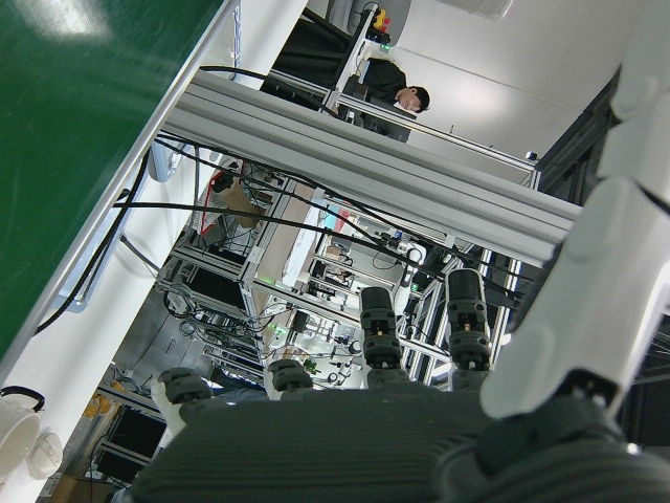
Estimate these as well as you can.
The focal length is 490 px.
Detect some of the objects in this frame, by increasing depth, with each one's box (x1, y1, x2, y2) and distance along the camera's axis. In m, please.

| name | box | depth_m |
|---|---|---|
| green board | [0, 0, 223, 357] | 0.215 |
| white cup | [0, 387, 44, 480] | 0.636 |

